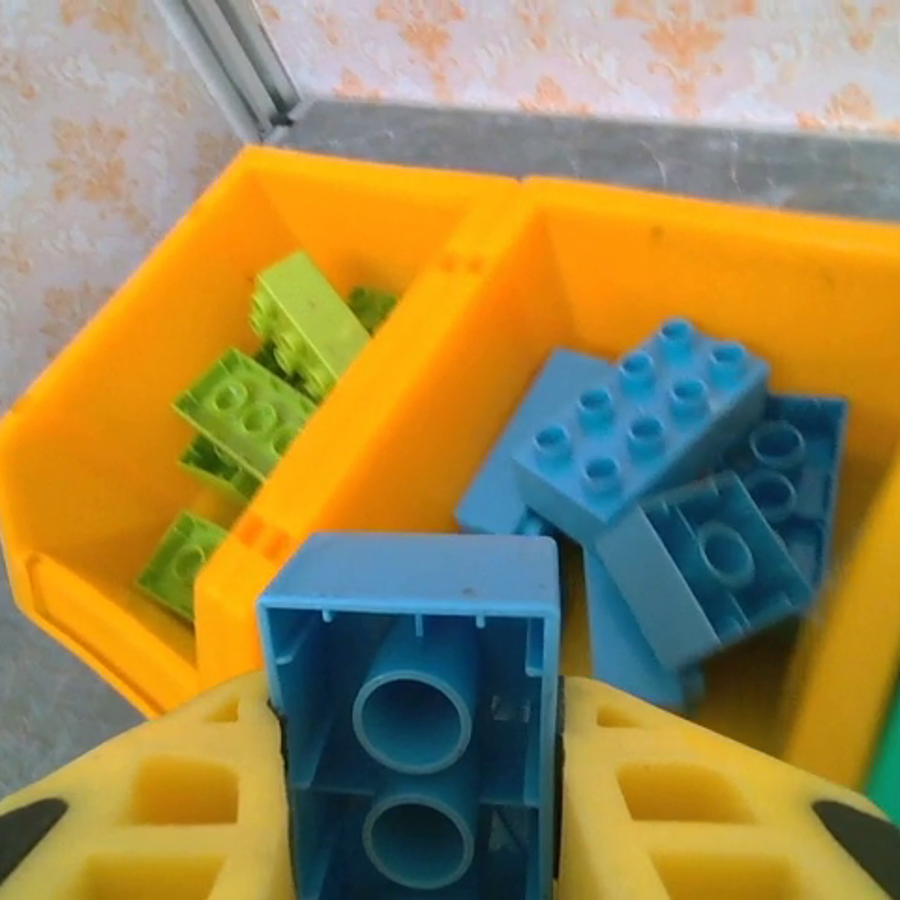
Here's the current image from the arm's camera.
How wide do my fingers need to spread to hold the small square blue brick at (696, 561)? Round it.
About 0.04 m
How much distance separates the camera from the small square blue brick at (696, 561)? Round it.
About 0.15 m
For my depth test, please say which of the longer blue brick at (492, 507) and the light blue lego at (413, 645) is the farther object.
The longer blue brick
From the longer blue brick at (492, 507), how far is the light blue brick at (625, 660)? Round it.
About 0.06 m
